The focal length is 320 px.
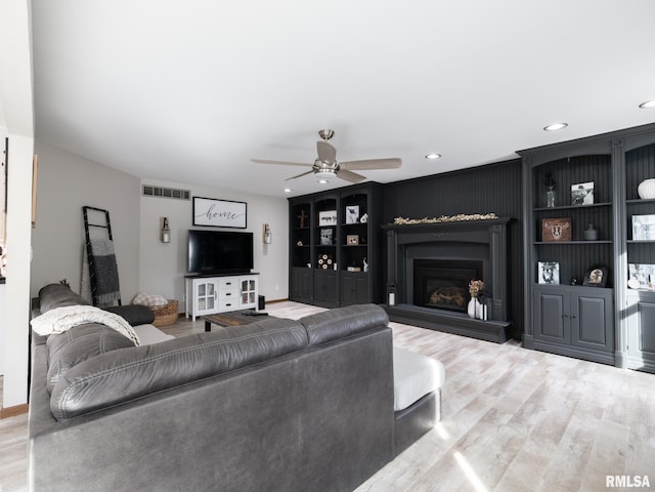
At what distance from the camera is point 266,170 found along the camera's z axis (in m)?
4.76

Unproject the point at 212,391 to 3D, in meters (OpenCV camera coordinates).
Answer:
(-0.40, 0.50, 1.12)

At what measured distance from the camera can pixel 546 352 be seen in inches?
150

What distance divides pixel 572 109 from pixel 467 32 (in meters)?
1.65

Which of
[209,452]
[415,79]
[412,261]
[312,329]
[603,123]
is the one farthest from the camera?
[412,261]

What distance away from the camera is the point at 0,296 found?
304 centimetres

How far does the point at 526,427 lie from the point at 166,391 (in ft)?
7.72

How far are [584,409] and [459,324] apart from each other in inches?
83.2

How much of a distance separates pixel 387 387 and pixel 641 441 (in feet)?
5.70

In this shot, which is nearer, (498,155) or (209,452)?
(209,452)

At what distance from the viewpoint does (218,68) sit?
6.90 ft

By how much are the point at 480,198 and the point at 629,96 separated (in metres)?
2.31

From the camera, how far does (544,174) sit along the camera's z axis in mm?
4062

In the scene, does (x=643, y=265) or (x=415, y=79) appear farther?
(x=643, y=265)

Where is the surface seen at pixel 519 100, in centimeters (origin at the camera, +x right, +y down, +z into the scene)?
(154, -116, 259)

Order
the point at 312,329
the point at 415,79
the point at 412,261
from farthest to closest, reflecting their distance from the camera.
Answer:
the point at 412,261 > the point at 415,79 > the point at 312,329

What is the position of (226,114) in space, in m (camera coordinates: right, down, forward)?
(-0.88, -1.14, 2.82)

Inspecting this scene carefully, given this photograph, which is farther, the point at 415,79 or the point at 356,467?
the point at 415,79

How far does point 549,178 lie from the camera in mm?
4008

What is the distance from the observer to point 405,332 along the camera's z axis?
4.73 meters

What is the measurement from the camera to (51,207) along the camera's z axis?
3742 mm

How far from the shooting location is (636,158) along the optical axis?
346cm

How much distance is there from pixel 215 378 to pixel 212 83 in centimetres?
203
